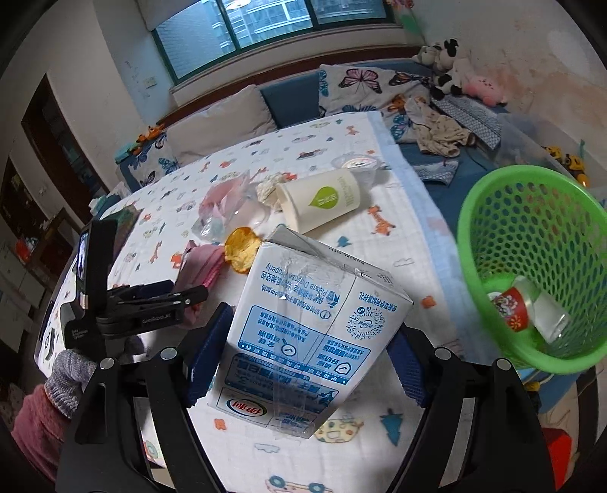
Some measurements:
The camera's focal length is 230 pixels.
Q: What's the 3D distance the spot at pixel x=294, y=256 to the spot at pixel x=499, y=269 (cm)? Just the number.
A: 43.9
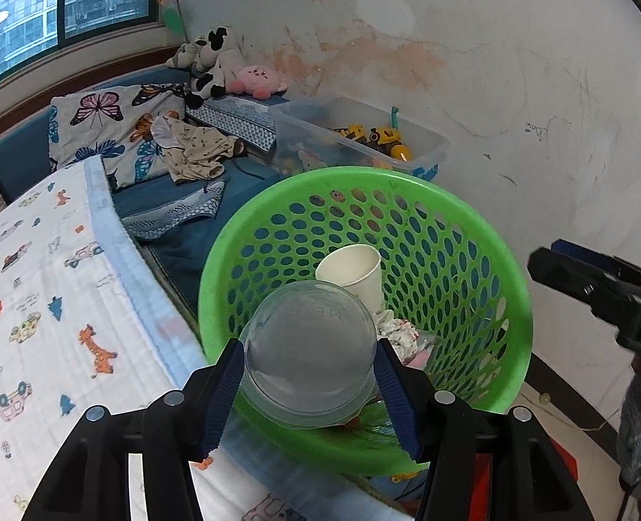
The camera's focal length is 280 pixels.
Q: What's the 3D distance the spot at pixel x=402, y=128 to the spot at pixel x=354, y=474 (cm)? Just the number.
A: 83.6
